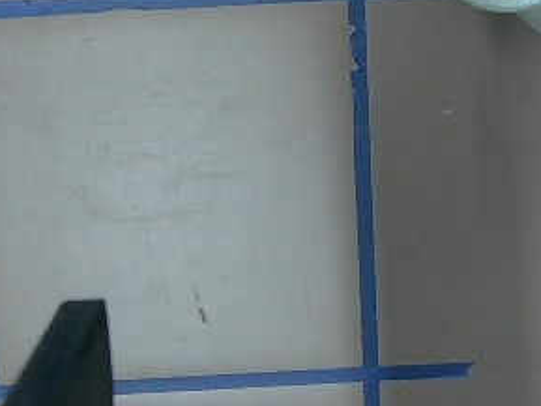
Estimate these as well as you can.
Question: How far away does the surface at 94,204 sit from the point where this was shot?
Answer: 53.4 cm

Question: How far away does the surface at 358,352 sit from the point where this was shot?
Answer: 55.6 cm

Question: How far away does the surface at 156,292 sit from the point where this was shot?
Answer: 55.0 cm

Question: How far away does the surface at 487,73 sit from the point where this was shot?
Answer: 50.2 cm

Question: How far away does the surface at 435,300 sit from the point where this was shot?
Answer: 54.5 cm

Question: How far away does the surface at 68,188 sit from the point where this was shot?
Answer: 53.1 cm

